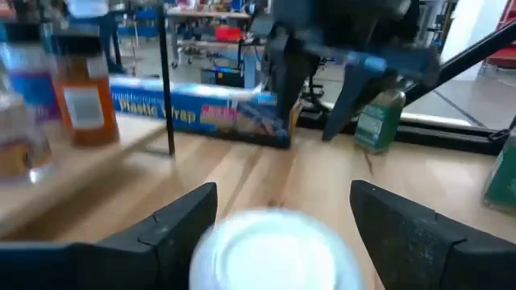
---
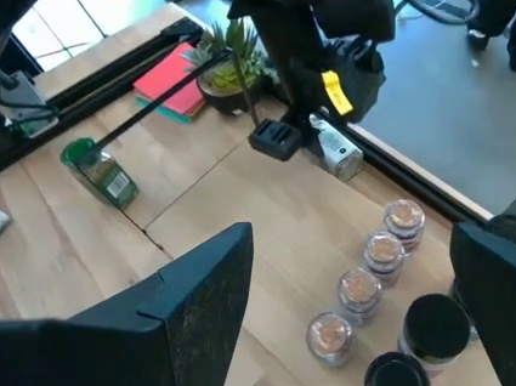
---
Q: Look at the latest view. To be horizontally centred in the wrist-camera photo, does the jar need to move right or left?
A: left
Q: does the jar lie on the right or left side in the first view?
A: left
